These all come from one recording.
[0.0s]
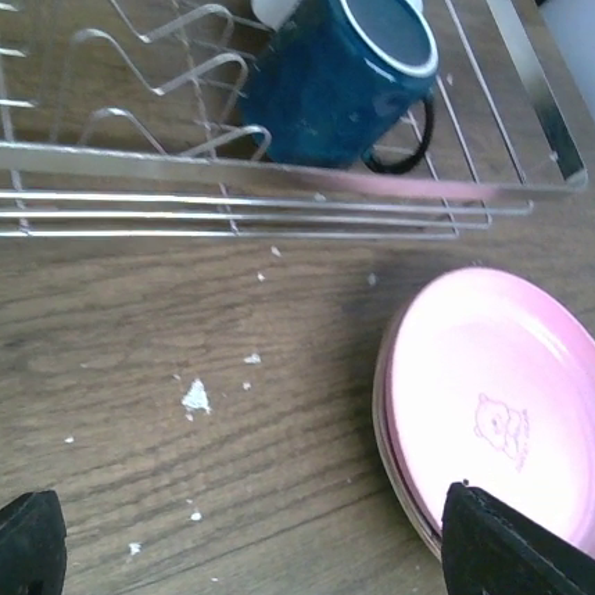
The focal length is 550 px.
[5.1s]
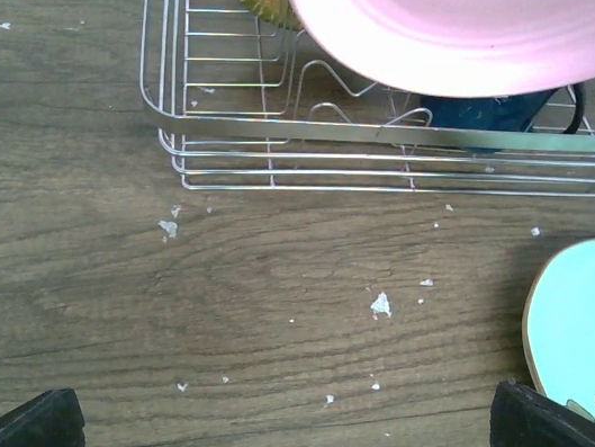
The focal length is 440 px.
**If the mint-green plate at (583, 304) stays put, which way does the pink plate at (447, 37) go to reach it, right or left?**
Right.

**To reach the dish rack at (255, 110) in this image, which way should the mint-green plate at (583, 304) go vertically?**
Up.

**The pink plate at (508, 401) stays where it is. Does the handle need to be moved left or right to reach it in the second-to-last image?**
Right.

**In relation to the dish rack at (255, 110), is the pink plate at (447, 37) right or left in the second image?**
Right.

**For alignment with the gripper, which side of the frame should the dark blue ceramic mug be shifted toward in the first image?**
Left.

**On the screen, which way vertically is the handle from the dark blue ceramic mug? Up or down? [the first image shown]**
Down.

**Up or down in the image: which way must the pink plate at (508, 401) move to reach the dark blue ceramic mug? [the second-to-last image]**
Up.

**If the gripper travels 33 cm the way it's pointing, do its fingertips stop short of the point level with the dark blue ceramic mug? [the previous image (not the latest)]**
No.

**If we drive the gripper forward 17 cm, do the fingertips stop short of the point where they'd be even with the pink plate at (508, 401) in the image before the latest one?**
Yes.

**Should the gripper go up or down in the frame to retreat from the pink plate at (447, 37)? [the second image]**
Down.

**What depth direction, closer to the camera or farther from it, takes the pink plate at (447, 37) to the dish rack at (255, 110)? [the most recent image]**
Farther.

